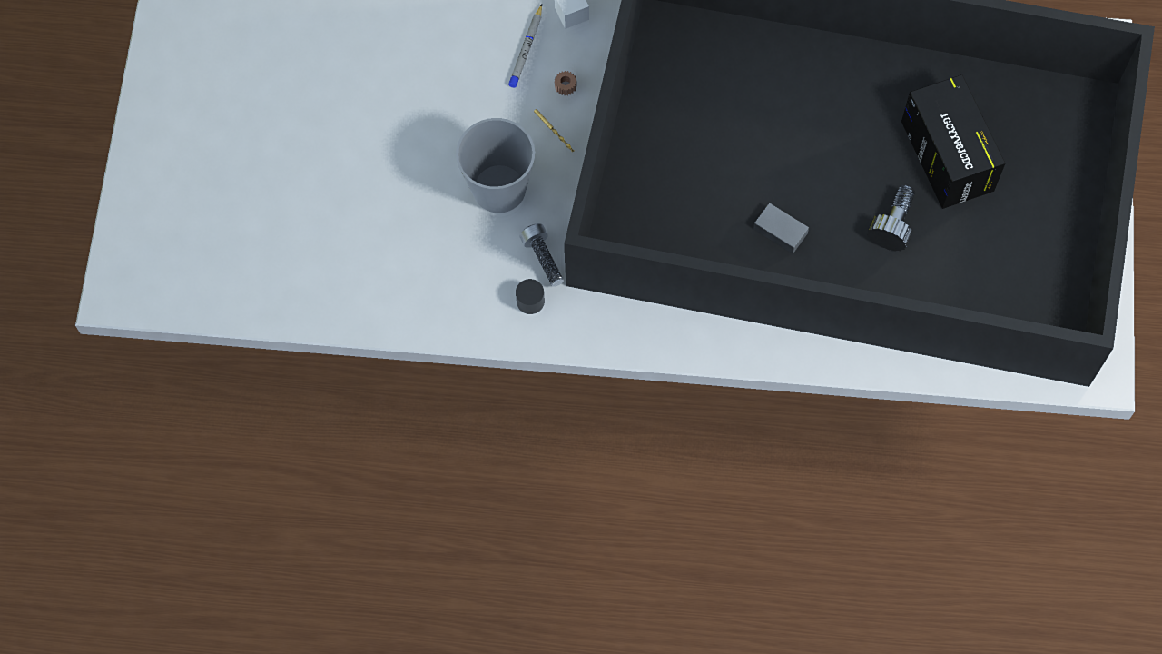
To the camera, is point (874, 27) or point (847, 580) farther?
point (847, 580)

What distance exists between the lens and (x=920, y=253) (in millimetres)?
2405

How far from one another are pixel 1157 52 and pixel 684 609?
3.998 ft

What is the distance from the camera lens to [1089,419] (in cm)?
319.3

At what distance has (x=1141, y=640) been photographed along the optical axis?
306.6 centimetres

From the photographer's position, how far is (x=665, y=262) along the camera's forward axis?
2.276 metres

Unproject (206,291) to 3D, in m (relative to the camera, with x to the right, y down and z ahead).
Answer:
(-0.429, -0.041, 2.400)

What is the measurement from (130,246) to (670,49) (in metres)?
0.678

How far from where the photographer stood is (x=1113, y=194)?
235.6cm

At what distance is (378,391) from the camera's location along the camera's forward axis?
3.221 metres

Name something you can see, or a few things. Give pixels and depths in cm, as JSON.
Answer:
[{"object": "box", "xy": [952, 142], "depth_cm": 237.3}]

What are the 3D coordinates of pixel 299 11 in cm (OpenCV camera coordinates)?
(-34.1, -38.2, 253.4)

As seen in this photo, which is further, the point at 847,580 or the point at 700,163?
the point at 847,580

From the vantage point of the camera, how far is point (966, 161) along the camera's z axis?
7.756ft

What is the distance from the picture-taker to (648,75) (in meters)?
2.493

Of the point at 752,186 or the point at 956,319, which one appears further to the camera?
the point at 752,186

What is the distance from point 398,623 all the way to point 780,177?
40.17 inches

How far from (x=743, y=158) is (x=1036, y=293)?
1.216 feet
